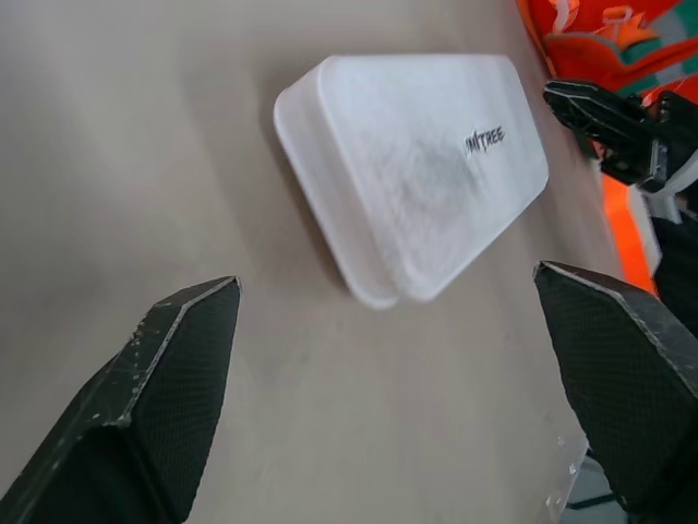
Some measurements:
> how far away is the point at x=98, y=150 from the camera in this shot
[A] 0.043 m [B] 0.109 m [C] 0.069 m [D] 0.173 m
[B]
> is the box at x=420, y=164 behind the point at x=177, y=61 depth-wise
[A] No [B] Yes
[B]
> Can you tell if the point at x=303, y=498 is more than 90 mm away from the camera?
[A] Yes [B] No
[A]
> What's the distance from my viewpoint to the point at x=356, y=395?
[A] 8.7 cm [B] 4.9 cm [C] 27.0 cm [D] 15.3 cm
[D]
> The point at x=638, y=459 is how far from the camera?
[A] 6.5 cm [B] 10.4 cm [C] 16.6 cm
[A]
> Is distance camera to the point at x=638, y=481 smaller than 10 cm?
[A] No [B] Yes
[B]
